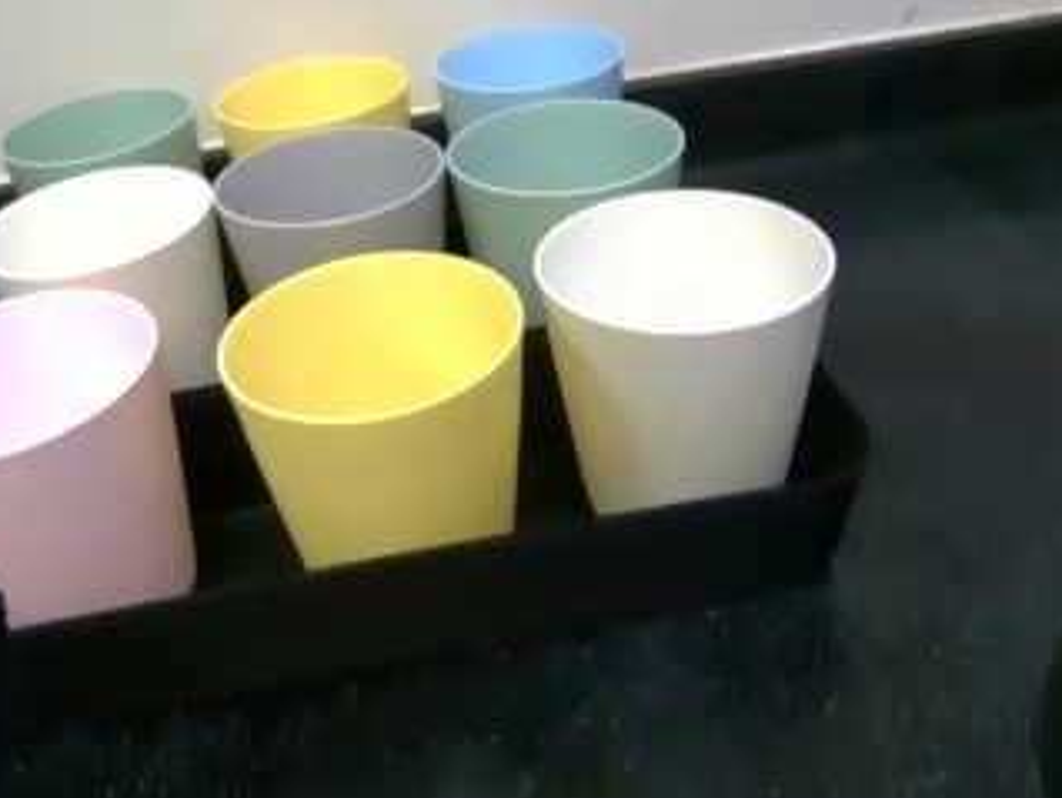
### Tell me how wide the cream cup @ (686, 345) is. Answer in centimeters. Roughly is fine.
approx. 7 cm

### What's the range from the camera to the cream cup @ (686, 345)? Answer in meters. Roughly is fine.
approx. 0.27 m

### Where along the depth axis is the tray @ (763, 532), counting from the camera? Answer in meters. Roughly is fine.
approx. 0.29 m

